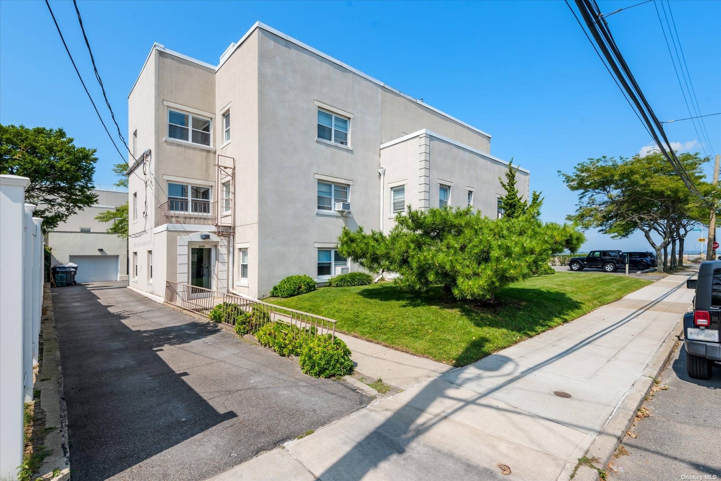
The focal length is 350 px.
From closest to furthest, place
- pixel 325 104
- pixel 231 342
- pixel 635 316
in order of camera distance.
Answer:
1. pixel 231 342
2. pixel 635 316
3. pixel 325 104

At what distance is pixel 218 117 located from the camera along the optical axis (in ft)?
54.1

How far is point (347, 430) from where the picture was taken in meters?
4.19

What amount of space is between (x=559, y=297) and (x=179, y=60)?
729 inches

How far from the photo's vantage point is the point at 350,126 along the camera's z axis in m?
16.4

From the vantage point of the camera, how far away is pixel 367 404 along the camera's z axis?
196 inches

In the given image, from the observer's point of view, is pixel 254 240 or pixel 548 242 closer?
pixel 548 242

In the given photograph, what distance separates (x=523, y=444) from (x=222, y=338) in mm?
7003

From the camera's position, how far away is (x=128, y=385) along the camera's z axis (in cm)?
566

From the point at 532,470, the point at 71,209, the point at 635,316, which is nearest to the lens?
the point at 532,470

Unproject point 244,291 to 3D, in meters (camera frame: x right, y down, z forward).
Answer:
(-4.71, 2.08, 14.20)

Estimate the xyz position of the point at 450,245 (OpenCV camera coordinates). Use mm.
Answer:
(2272, 129, 8836)

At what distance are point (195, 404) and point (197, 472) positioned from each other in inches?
65.6

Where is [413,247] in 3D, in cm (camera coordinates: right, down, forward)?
(139, 18, 912)

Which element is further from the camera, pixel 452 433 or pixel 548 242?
pixel 548 242

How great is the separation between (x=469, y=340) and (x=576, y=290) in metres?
9.54

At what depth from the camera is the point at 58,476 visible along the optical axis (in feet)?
9.96

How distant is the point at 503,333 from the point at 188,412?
6.73 meters

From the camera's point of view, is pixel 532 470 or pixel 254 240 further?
pixel 254 240

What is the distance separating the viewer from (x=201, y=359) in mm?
6930

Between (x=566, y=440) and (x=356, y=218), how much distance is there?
12955 mm

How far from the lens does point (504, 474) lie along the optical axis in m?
3.45

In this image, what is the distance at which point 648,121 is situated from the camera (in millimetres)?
7328
